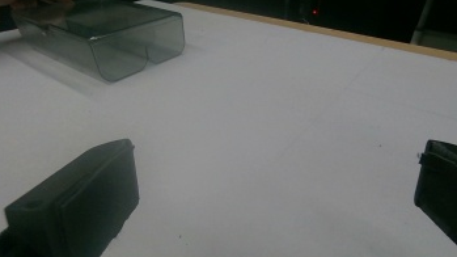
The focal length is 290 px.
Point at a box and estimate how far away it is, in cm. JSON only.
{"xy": [108, 37], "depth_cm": 28.8}
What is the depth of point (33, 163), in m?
0.204
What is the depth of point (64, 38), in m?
0.309
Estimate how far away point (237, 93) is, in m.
0.286
